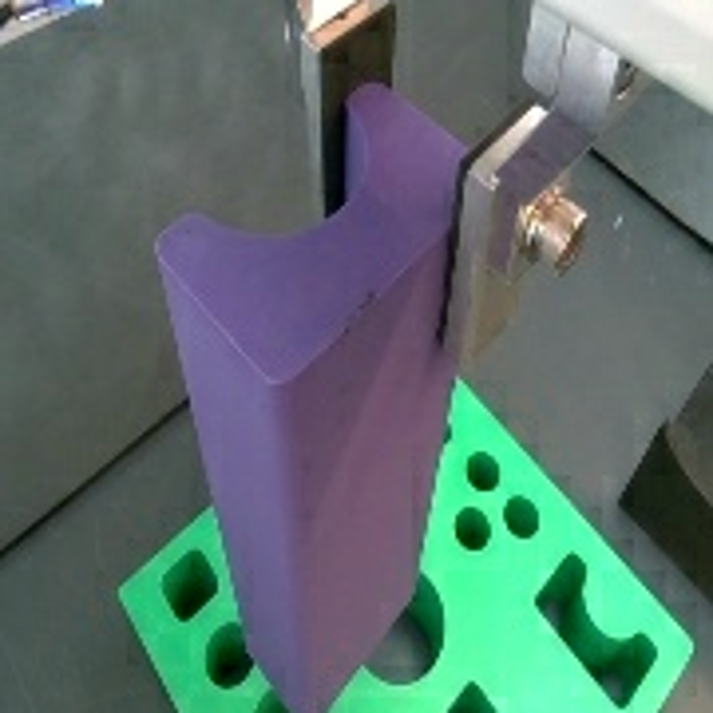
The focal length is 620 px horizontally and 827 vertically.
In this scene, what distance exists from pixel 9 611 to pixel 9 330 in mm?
132

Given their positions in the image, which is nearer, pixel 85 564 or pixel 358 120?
pixel 358 120

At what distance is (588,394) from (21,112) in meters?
0.41

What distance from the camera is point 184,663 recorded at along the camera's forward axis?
32.3 centimetres

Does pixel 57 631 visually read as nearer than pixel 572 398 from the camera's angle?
Yes

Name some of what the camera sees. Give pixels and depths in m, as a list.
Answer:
- green board (556,687): 0.322 m

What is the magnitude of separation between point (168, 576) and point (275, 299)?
266 mm

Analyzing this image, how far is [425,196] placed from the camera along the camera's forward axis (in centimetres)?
13.9

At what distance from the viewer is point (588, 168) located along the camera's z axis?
24.17 inches

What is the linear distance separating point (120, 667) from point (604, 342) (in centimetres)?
39.8

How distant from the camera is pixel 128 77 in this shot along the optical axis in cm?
40.4

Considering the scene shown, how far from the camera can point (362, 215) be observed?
0.448 feet

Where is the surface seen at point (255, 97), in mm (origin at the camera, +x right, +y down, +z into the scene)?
(-74, -143, 462)

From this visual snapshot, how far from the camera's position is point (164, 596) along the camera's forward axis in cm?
34.3

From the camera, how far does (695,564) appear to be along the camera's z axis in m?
0.40

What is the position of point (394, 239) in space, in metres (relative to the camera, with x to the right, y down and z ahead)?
(0.008, -0.019, 0.134)

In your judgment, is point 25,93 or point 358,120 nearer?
point 358,120

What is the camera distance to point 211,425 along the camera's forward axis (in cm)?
14.6
